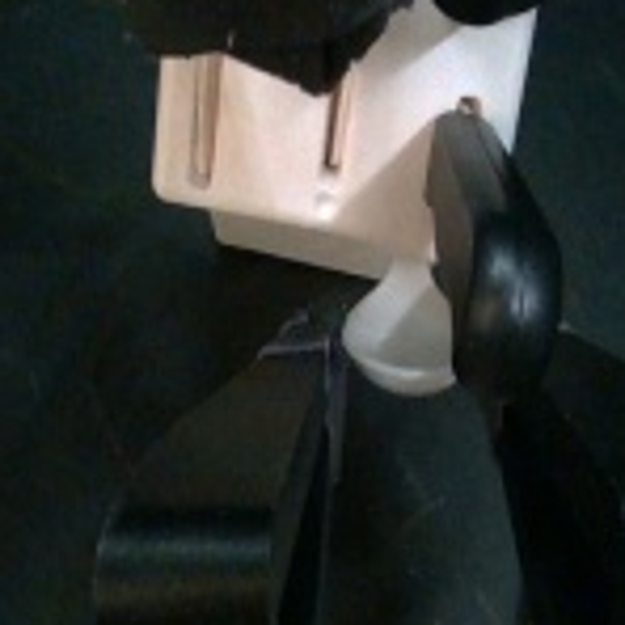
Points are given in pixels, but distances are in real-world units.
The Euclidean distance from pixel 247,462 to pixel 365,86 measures 5.6 centimetres.
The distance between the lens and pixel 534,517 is 11.3 centimetres.
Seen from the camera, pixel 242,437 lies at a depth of 9.0 centimetres.
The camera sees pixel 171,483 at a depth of 8.2 centimetres.
